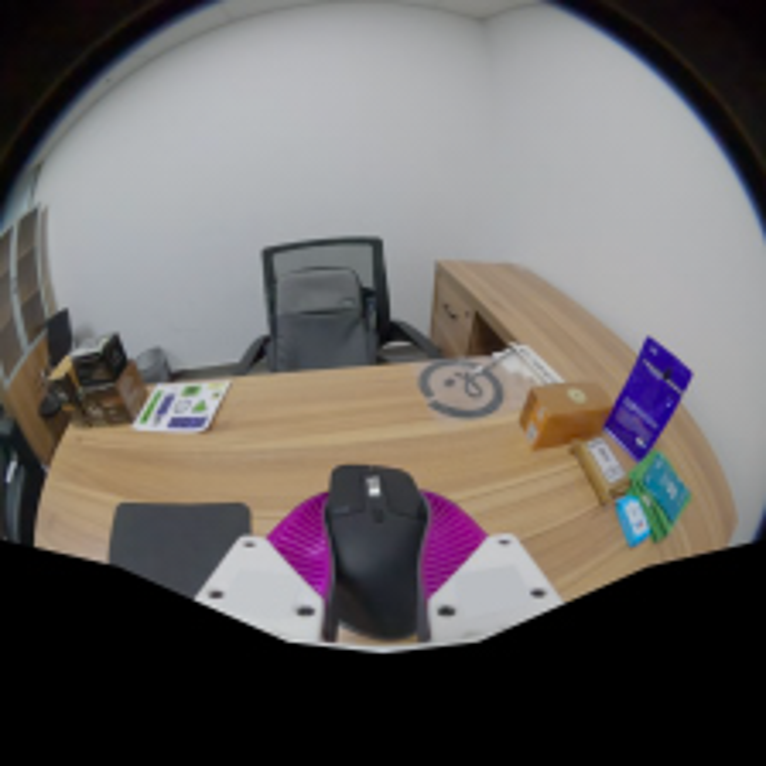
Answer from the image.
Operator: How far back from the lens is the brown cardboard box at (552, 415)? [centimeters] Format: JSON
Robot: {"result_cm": 37.8}
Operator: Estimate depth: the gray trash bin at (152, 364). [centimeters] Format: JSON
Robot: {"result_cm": 158.9}
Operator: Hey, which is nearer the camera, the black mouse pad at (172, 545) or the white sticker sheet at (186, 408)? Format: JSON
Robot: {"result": "black mouse pad"}
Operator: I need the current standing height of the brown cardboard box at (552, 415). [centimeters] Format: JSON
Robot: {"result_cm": 8.0}
